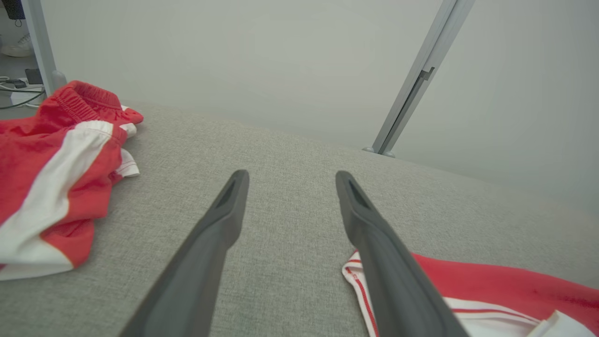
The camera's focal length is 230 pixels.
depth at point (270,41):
57.4 cm
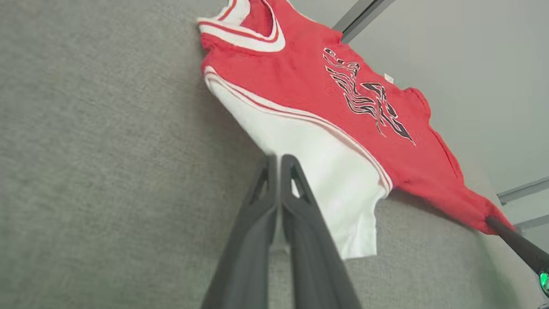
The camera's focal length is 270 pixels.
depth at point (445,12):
60.3 cm
